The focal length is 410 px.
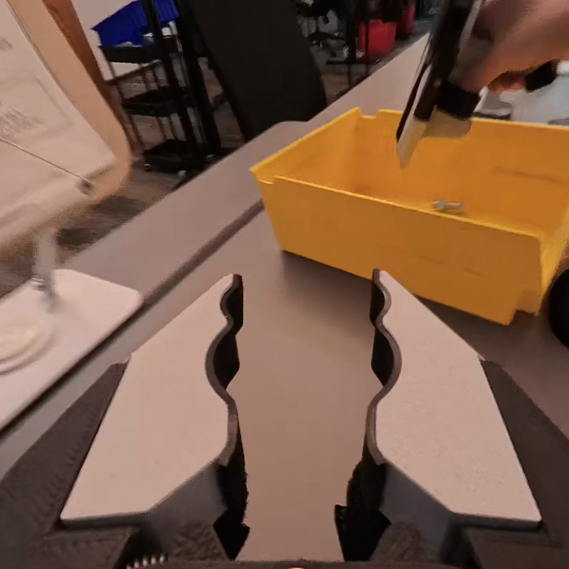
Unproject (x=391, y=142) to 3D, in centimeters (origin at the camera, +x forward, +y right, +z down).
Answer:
(53.2, 14.2, -18.1)

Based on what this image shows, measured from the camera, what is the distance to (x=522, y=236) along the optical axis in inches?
11.03

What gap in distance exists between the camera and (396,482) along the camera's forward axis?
65 millimetres

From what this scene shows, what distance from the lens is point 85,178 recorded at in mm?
364

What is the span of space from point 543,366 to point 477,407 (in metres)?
0.29

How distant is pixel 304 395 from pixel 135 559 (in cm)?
27.1

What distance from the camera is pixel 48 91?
1.175 ft

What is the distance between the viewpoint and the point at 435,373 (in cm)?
8.6

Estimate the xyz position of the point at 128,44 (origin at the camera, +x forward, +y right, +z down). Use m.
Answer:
(2.237, -0.784, -1.220)

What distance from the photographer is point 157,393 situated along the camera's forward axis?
0.279 ft

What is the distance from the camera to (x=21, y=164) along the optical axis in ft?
1.10

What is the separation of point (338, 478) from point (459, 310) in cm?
19.6

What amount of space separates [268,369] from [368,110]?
784 mm

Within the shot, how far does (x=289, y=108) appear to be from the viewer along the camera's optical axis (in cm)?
111.6

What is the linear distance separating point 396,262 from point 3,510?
1.163 feet

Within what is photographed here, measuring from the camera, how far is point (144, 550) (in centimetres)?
6.3

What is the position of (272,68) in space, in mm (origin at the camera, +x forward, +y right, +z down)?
(1069, -22, -538)
